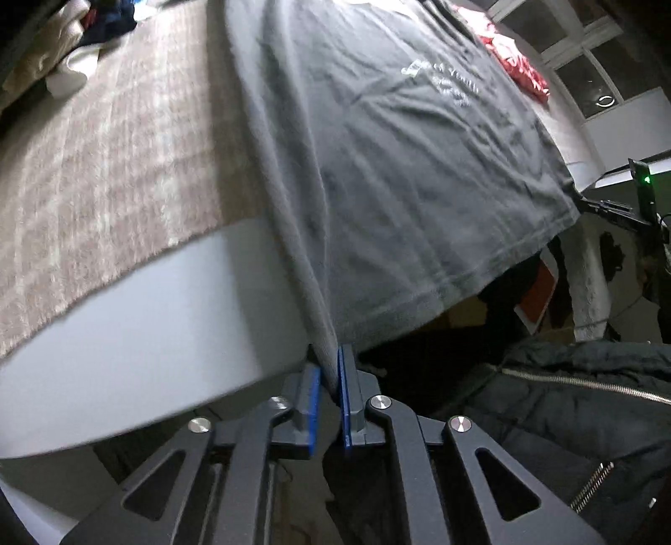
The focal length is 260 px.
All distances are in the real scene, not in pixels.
pixel 231,356–pixel 360,246 distance - 3.9 inches
estimated depth of pixel 211,236 - 5.2 inches
sensor-to-pixel 250,266 distance - 5.4 inches
pixel 379,430 distance to camera - 2.7 inches
measured distance pixel 379,430 to pixel 211,236 - 5.0 inches
